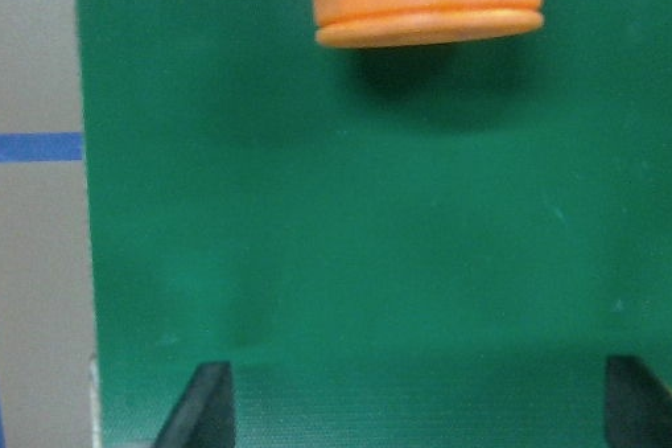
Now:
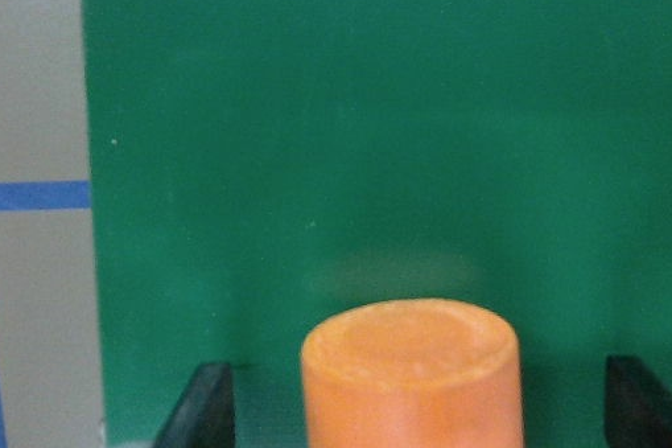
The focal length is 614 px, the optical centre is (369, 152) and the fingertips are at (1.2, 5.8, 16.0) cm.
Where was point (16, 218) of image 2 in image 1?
[8, 170]
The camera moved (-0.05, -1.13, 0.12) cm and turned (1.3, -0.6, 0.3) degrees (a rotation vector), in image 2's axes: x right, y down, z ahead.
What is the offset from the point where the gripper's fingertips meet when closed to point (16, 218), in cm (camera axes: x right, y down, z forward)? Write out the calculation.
In image 1: (8, 170)
Lens distortion: small
With the camera's turn undone = (8, 170) rotated by (-1.3, 0.6, -0.3) degrees = (16, 186)
Parallax in y = 186 - 218 = -32 px
Pixels from centre = 186 - 152 = 34 px
Depth = (focal length * move down - pixels from centre * move ahead) / parallax = (614 * (-1.13) - 34 * 0.12) / (-32) = (-693.82 - 4.08) / (-32) = -697.9 / (-32) = 21.8 cm
Right of the camera = (x - centre x) * depth / focal length = (16 - 369) * 21.8 / 614 = -12.5 cm
Down from the camera = (y - centre y) * depth / focal length = (218 - 152) * 21.8 / 614 = 2.3 cm
Offset = (right, down, depth) - fingertips = (-12.5, 2.3, 21.8) - (1.2, 5.8, 16.0) = (-13.7, -3.5, 5.8) cm
Between the fingers? no
